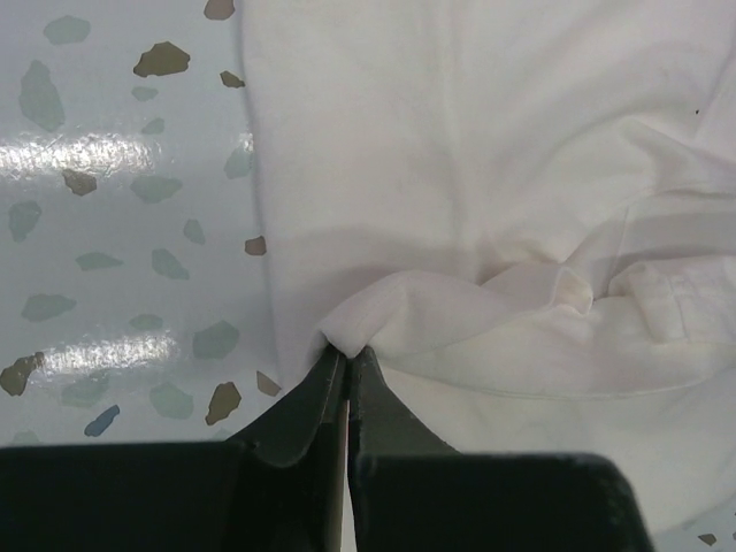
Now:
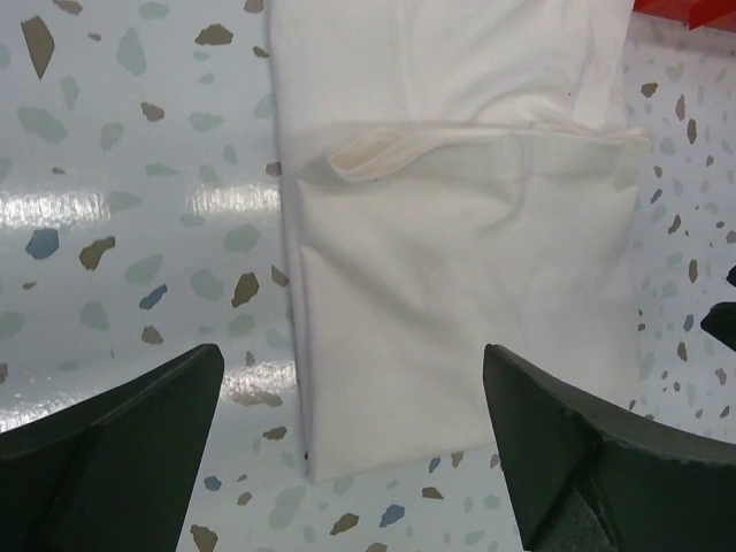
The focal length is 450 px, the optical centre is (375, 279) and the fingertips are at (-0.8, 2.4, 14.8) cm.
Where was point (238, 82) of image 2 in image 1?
[200, 126]
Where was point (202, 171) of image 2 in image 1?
[157, 258]
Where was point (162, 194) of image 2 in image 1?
[103, 292]
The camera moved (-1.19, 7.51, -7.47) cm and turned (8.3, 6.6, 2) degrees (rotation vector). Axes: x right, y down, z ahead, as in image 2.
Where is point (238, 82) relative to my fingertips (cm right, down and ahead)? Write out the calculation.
Same point in image 1: (200, 126)
Lens distortion: small
With the camera's turn undone = (200, 126) rotated by (-8.3, -6.6, -2) degrees = (141, 197)
Parallax in y = 197 - 82 = 115 px
Pixels from centre = 197 - 279 = -82 px
Depth = (focal length × move down - pixels from centre × move ahead) / parallax = (450 × 7.51 - (-82) × (-7.47)) / 115 = (3379.5 - 612.54) / 115 = 2766.96 / 115 = 24.1 cm
Right of the camera ≈ -7.4 cm
Down from the camera ≈ -10.7 cm
Offset = (right, down, depth) - fingertips = (-7.4, -10.7, 24.1) - (-0.8, 2.4, 14.8) = (-6.6, -13.1, 9.3) cm
If I closed now, would that point be between the fingertips? no
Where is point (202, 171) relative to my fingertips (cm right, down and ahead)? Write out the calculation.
Same point in image 1: (157, 258)
Lens distortion: small
With the camera's turn undone = (157, 258) rotated by (-8.3, -6.6, -2) degrees = (88, 333)
Parallax in y = 333 - 171 = 162 px
Pixels from centre = 333 - 279 = 54 px
Depth = (focal length × move down - pixels from centre × move ahead) / parallax = (450 × 7.51 - 54 × (-7.47)) / 162 = (3379.5 - (-403.38)) / 162 = 3782.88 / 162 = 23.4 cm
Right of the camera = (x - centre x) × depth / focal length = (202 - 375) × 23.4 / 450 = -9.0 cm
Down from the camera = (y - centre y) × depth / focal length = (171 - 279) × 23.4 / 450 = -5.6 cm
Offset = (right, down, depth) - fingertips = (-9.0, -5.6, 23.4) - (-0.8, 2.4, 14.8) = (-8.2, -8.0, 8.6) cm
If I closed now, would that point be between the fingertips? no
